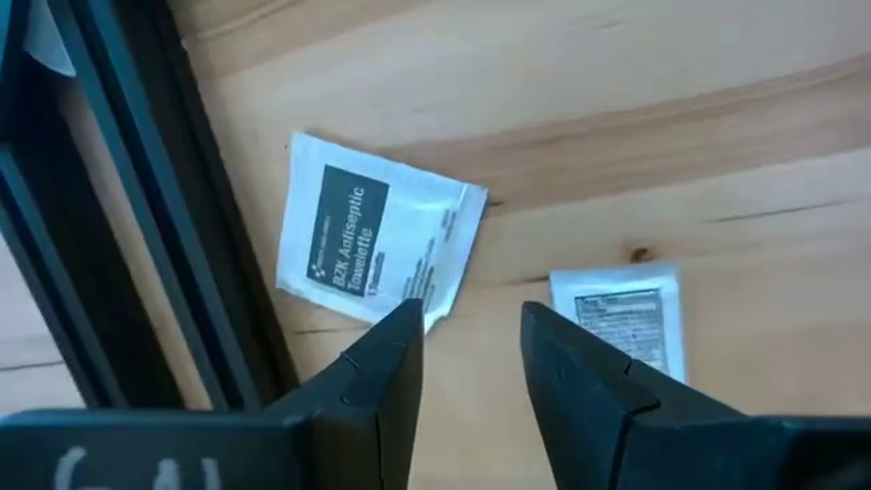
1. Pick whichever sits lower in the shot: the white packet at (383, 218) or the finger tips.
The finger tips.
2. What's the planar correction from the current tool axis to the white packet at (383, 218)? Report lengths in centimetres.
2.6 centimetres left, then 2.1 centimetres up.
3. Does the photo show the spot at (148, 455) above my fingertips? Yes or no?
No.
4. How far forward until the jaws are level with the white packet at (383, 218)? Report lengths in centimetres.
2.4 centimetres.
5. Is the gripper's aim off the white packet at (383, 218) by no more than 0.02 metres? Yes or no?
No
